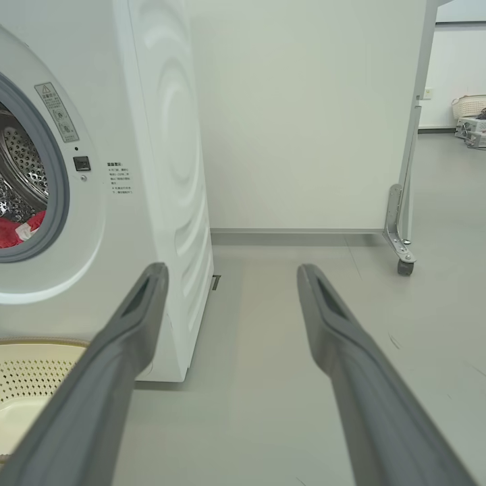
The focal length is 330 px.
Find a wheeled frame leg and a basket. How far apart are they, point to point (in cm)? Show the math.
Wheeled frame leg: at (395, 194), depth ≈ 100.7 cm
Basket: at (467, 106), depth ≈ 231.8 cm
Offset across the image ≈ 154.8 cm
Depth offset = 231.8 − 100.7 = 131.1 cm
Straight-line distance = √(offset across the image² + depth offset²) = √(154.8² + 131.1²) = 202.9 cm
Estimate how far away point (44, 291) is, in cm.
58.1
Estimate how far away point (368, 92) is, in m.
0.867
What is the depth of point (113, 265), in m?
0.528
